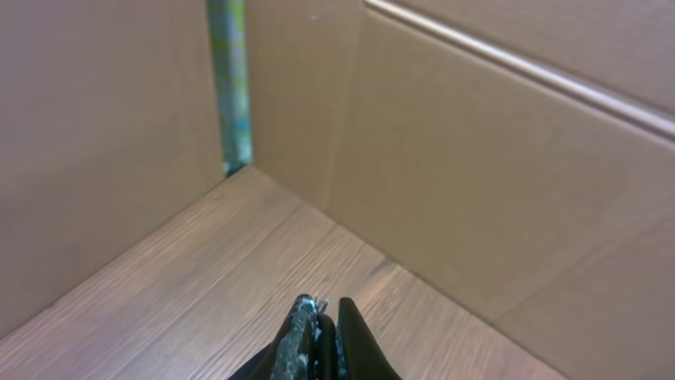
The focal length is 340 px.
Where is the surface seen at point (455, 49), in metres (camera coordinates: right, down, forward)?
(0.130, -0.150, 0.366)

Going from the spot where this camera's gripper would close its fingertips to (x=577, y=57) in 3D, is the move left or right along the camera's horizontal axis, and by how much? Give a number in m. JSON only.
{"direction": "right", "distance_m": 0.219}

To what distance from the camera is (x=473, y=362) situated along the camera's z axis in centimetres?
56.9

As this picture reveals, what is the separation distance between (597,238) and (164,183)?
65.6 cm

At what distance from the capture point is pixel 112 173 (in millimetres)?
517

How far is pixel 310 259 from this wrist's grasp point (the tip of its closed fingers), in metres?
0.574

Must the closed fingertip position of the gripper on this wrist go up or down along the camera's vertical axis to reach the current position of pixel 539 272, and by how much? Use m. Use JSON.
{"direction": "down", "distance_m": 0.084}

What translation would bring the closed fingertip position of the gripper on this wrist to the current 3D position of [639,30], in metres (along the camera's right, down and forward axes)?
(0.244, -0.161, 0.176)

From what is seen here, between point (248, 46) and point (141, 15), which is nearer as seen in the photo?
point (141, 15)

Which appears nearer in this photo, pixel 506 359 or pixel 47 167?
pixel 47 167

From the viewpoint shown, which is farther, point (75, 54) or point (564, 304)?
point (564, 304)

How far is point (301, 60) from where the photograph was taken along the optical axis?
1.706 feet

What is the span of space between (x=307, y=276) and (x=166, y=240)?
277 millimetres

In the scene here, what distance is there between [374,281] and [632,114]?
0.459 meters

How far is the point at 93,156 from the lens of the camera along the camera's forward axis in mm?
477

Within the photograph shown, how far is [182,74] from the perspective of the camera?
52.4 cm

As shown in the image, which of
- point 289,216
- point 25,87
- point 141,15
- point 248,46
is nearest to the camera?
point 25,87

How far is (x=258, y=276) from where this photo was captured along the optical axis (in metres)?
0.622

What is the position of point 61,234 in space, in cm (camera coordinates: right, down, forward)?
(-40.3, 6.8, 50.0)

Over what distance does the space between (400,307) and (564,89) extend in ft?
1.436

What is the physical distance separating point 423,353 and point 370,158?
336mm

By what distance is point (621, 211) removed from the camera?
0.358 m

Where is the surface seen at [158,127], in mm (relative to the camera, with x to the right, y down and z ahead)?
(-279, -97, 540)

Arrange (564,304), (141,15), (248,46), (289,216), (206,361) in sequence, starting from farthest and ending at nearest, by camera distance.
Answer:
(289,216)
(248,46)
(206,361)
(564,304)
(141,15)

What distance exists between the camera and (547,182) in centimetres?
38.9

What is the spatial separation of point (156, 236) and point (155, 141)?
199 millimetres

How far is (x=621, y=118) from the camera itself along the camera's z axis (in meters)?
0.311
